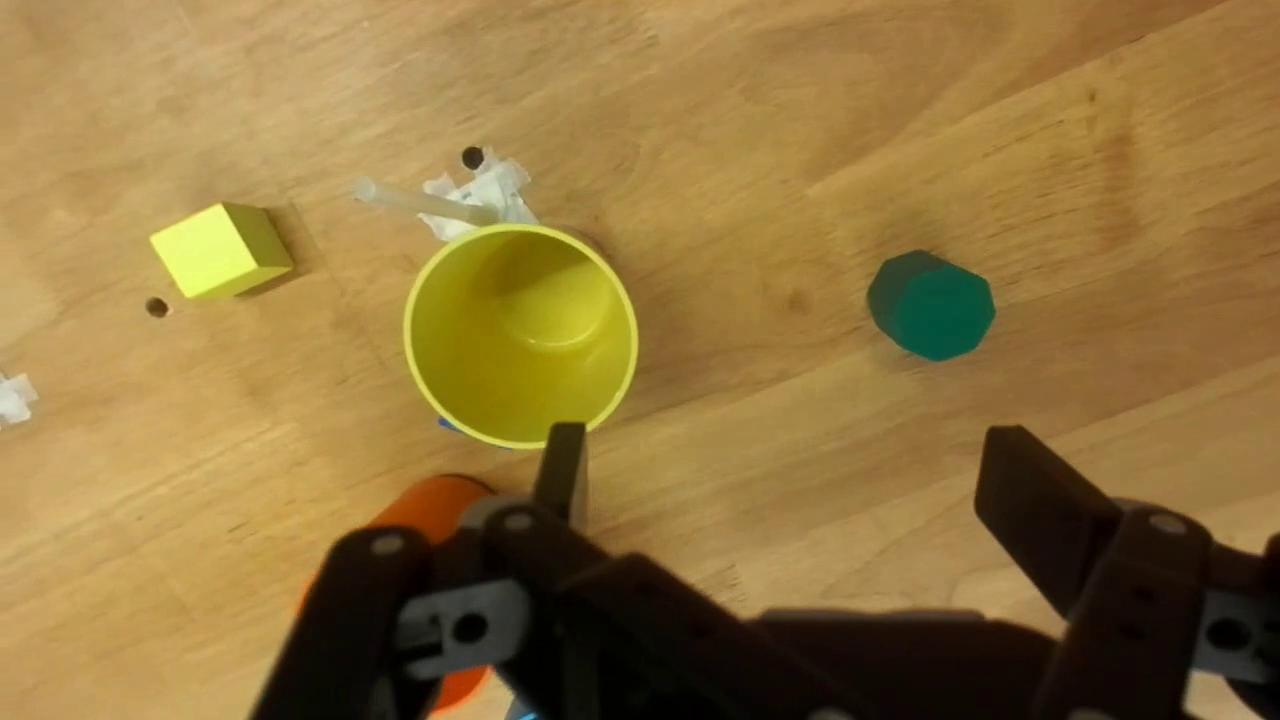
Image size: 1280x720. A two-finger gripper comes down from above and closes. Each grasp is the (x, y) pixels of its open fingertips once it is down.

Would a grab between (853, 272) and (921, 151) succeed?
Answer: No

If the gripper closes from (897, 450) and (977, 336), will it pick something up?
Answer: No

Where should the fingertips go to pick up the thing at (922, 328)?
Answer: [[876, 358], [962, 237]]

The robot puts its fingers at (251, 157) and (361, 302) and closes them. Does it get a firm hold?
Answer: No

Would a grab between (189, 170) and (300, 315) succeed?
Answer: Yes

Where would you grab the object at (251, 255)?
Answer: [[140, 223], [334, 272]]

